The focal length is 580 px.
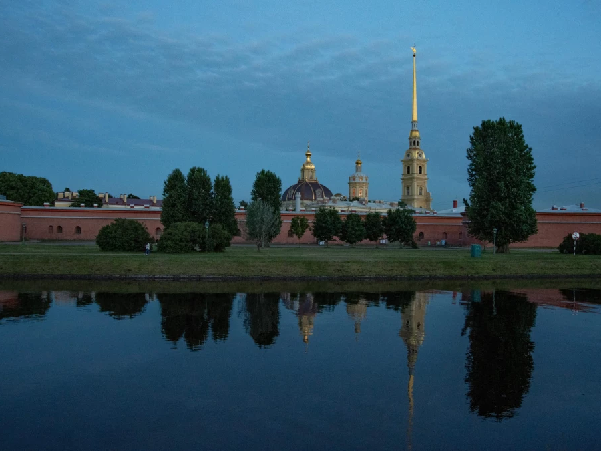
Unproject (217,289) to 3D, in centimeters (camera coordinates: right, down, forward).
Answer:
(-353, 273, 2472)

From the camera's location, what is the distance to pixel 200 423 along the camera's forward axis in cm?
890

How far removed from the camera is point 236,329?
51.7ft

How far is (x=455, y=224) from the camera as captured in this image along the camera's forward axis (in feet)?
202

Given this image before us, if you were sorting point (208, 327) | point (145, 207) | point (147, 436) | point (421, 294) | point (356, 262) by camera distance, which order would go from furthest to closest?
point (145, 207) > point (356, 262) > point (421, 294) > point (208, 327) > point (147, 436)

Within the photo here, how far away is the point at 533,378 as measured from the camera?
11.2 m

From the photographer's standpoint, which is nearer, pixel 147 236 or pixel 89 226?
pixel 147 236

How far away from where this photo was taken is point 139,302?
68.0ft

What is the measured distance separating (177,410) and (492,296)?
670 inches

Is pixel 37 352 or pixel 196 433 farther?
pixel 37 352

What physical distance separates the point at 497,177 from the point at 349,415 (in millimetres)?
32488

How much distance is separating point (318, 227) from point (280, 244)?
5.57m

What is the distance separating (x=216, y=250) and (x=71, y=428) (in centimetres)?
3010

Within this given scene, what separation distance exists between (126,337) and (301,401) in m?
6.65

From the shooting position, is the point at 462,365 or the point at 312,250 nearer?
the point at 462,365

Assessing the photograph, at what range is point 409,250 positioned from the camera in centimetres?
4615

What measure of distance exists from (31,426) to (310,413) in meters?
4.20

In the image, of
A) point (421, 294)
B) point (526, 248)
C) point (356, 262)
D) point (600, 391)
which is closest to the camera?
point (600, 391)

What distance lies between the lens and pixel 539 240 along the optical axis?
51.6 m

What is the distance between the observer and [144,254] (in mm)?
34759

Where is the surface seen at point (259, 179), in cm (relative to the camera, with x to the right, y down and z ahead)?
(-356, -402, 5046)

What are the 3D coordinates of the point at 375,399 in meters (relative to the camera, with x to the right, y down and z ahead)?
(1.30, 3.00, 9.90)

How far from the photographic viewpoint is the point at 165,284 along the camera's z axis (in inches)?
1050
